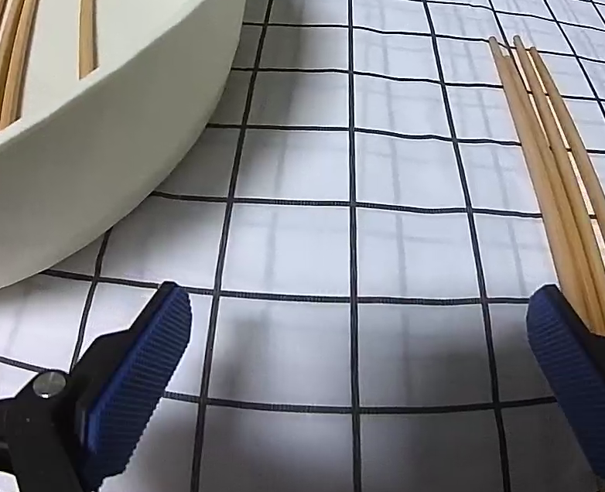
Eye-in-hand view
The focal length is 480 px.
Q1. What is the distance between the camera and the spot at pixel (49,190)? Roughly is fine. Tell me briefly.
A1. It's roughly 12 cm from the lens.

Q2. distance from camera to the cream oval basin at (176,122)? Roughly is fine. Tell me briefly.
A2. Looks like 15 cm.

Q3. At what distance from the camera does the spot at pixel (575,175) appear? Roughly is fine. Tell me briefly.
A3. 19 cm or so.

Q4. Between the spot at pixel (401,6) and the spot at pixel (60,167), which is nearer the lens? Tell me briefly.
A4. Going with the spot at pixel (60,167).

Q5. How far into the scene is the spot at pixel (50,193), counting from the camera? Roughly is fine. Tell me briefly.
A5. Approximately 12 cm.

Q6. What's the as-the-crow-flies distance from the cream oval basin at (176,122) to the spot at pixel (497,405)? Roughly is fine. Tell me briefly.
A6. ~14 cm

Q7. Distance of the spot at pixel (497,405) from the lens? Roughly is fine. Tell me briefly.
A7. I'd estimate 14 cm.

